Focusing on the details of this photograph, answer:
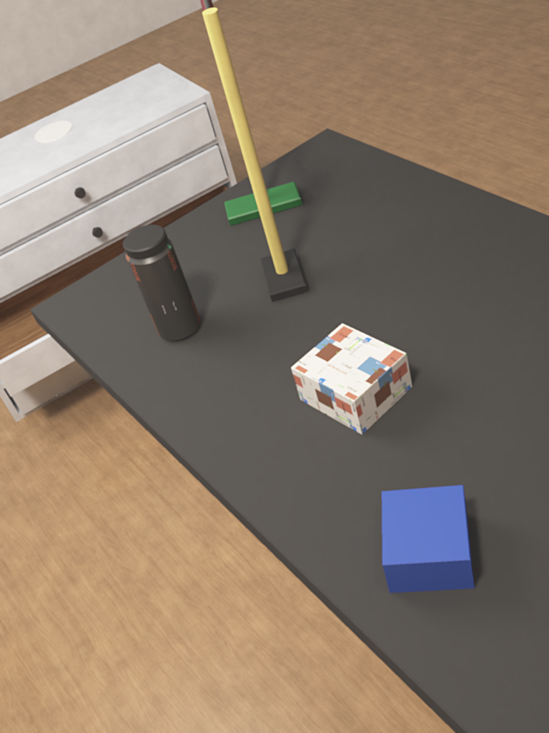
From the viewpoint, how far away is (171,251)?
1092 mm

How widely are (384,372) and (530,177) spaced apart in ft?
6.323

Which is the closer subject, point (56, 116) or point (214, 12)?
point (214, 12)

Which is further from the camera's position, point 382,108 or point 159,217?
point 382,108

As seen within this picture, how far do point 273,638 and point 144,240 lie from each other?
3.168ft

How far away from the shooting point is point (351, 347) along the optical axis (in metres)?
0.998

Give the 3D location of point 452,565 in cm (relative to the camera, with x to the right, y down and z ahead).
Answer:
(15.9, 17.9, 78.0)

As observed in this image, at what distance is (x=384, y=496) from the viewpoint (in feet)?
2.765

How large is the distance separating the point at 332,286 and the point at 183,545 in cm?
96.7

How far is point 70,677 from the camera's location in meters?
1.770

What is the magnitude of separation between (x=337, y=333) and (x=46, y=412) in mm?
1547

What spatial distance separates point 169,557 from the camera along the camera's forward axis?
193.3cm

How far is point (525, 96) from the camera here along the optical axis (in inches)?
119.30

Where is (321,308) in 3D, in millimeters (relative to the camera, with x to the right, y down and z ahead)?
(62, -76, 1149)

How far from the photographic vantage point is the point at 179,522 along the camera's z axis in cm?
200.0

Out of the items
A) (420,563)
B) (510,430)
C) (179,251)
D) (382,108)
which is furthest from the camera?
(382,108)

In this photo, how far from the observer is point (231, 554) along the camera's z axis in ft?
6.234
